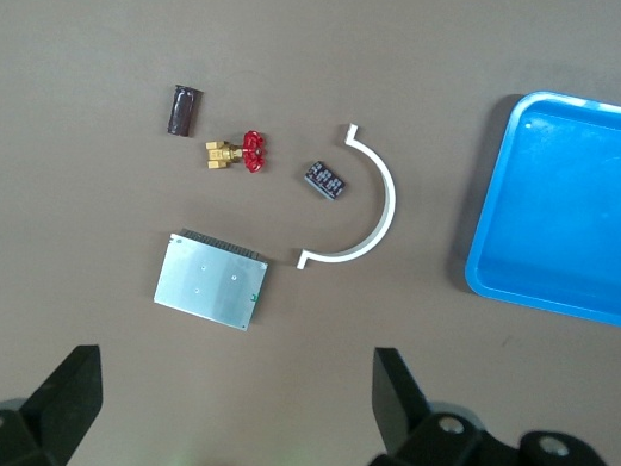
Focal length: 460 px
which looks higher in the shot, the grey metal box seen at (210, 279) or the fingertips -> the grey metal box seen at (210, 279)
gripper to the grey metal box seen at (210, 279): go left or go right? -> left
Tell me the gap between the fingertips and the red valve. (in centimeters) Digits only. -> 41.7
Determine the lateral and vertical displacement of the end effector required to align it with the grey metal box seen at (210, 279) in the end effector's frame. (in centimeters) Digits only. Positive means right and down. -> -6.3, 8.1
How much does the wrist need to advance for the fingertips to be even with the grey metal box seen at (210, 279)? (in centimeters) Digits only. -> 43.0
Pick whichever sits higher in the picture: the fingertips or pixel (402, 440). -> the fingertips
